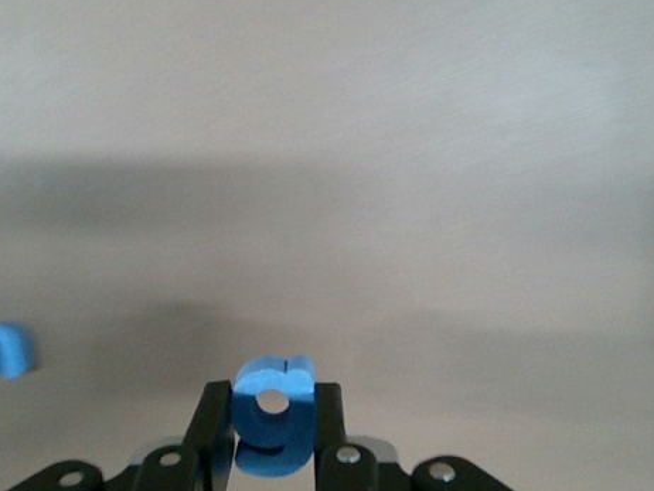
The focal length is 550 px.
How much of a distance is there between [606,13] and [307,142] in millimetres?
135

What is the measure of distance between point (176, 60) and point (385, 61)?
0.288 ft

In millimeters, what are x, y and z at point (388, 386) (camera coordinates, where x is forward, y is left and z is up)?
(251, -27, -63)

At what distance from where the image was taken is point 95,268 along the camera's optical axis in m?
0.239

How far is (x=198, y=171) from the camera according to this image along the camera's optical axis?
0.232 meters

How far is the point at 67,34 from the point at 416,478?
21.5cm

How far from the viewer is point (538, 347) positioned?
249mm

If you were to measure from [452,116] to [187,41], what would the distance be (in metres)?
0.116

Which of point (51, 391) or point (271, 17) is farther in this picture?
point (51, 391)

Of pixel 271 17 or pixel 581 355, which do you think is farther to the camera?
pixel 581 355

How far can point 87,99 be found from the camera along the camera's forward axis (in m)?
0.226

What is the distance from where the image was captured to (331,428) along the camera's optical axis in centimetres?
13.5

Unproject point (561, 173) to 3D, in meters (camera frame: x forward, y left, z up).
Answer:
(0.235, -0.100, 0.031)

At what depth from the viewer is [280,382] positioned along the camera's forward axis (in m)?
0.150

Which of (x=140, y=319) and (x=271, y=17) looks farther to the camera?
(x=140, y=319)

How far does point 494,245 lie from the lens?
240 mm

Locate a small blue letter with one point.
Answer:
(272, 406)

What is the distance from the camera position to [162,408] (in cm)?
25.2
